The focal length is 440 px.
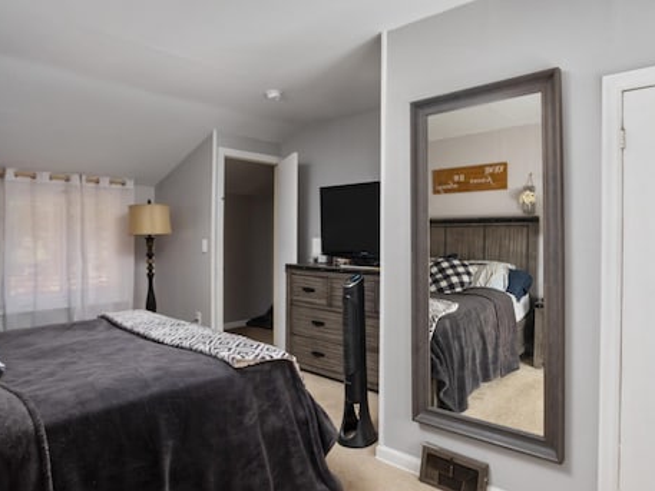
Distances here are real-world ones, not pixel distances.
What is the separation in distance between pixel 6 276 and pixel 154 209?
1349 mm

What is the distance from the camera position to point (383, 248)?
2.47 metres

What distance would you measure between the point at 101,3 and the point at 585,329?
2705 millimetres

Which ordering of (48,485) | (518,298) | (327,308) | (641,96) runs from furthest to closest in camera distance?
(327,308) > (518,298) > (641,96) > (48,485)

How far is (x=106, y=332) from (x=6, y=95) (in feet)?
6.95

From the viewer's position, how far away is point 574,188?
1.79m

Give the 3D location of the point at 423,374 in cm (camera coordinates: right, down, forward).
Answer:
(51, 68, 230)

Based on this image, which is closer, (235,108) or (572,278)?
(572,278)

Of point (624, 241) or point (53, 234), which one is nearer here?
point (624, 241)

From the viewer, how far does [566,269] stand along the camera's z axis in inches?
71.3

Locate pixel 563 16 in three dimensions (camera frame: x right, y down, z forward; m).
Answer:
(1.00, -0.97, 1.81)

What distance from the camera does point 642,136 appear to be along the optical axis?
1.62 metres

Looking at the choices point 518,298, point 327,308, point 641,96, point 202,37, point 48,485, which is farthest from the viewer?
point 327,308

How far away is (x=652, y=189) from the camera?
1.59 meters

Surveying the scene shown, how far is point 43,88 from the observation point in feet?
10.9

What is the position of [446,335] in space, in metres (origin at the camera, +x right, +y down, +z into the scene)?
(0.62, 0.47, 2.27)

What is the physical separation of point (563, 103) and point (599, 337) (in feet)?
3.22

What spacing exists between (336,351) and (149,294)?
7.30 feet

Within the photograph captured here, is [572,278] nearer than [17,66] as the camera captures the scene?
Yes

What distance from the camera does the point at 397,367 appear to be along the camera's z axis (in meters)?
2.42

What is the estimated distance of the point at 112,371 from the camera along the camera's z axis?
1.67 meters

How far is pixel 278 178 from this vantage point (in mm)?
4649

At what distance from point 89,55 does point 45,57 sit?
0.32m
